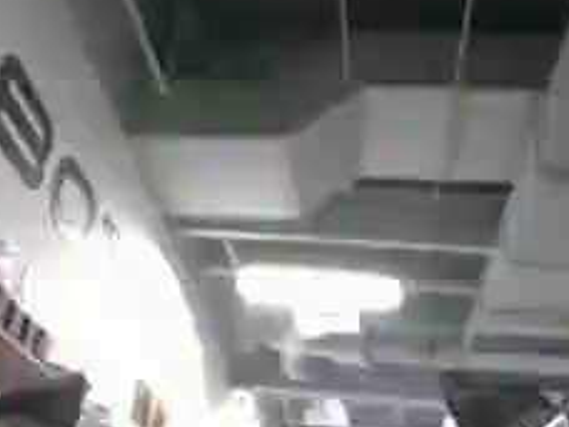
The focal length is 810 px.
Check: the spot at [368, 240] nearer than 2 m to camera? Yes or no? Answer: no
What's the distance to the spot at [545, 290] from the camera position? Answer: 3.03 m
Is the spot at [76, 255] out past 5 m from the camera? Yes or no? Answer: no
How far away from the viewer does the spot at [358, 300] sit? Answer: 3.44 m
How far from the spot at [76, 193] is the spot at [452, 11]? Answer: 1.27 m
